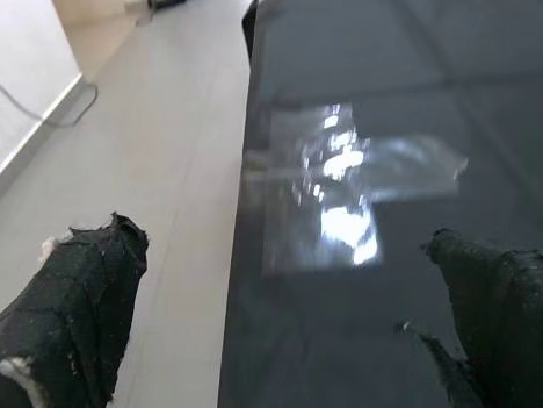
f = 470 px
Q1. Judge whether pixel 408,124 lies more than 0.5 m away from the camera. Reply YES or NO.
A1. NO.

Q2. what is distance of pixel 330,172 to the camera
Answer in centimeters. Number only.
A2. 26.7

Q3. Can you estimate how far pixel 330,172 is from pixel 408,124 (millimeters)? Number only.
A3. 67

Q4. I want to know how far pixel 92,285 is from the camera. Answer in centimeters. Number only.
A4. 7.5

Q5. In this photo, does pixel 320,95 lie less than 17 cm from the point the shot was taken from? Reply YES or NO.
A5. NO.

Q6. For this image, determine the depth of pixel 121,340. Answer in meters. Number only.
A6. 0.086

